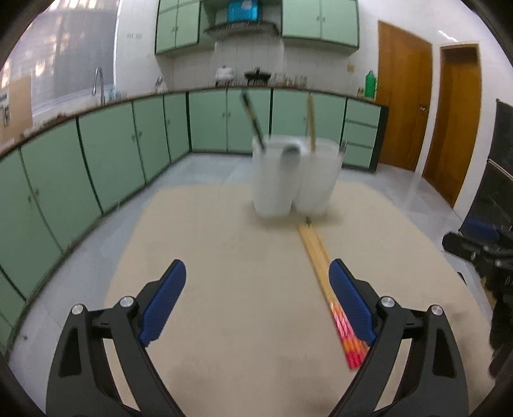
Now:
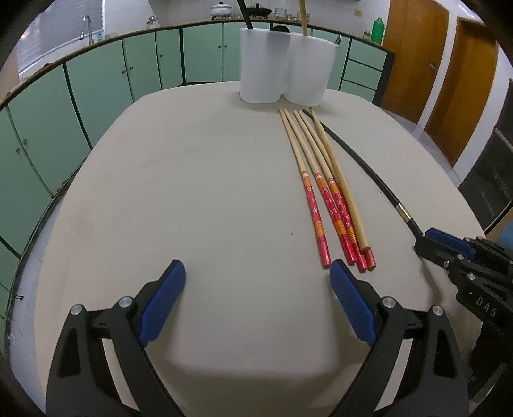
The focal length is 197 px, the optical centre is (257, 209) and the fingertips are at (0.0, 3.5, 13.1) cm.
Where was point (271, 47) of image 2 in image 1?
[283, 169]
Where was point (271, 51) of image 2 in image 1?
[283, 172]
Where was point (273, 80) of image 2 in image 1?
[284, 195]
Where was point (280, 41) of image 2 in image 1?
[291, 162]
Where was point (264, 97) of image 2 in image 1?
[277, 211]
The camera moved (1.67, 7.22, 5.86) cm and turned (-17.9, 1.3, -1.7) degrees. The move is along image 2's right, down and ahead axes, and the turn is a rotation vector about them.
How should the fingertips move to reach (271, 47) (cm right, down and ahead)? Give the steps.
In image 1: (283, 169)
Lens distortion: too large to triangulate
Depth: about 19.8 cm
Right of the camera: about 1.8 cm
Down from the camera: about -21.8 cm
Offset = (right, down, depth) - fingertips = (1.8, -21.8, 19.8) - (0.0, 3.5, 13.1) = (1.8, -25.3, 6.7) cm
Is that point where the fingertips would close? no
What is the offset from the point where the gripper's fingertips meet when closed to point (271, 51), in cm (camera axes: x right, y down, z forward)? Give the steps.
In image 1: (283, 172)
Lens distortion: too large to triangulate
Depth: about 20.4 cm
Right of the camera: about 1.8 cm
Down from the camera: about -21.6 cm
Offset = (right, down, depth) - fingertips = (1.8, -21.6, 20.4) - (0.0, 3.5, 13.1) = (1.8, -25.1, 7.3) cm
Is that point where the fingertips would close? no
